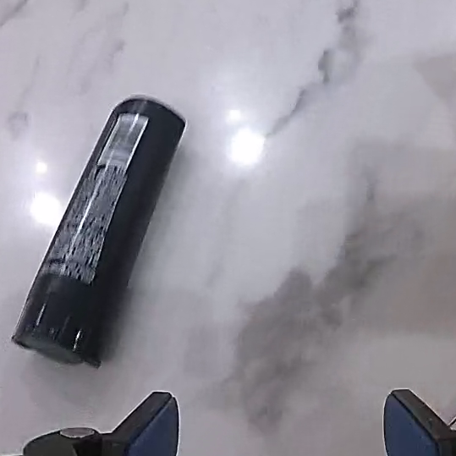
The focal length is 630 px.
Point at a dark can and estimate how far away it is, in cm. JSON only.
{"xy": [77, 291], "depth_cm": 25.4}
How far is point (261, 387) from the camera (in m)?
0.263
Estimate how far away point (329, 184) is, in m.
0.313
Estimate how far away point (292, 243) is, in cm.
29.7
